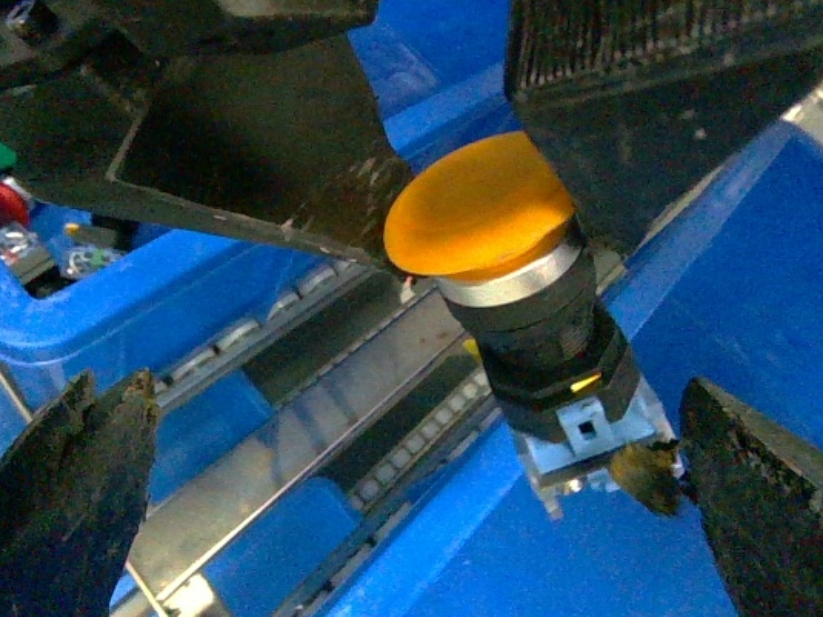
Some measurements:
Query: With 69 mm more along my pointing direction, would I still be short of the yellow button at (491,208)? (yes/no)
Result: no
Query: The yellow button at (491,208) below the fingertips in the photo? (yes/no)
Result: no
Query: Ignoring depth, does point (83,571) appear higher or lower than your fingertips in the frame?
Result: lower
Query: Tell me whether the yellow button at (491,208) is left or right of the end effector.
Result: right
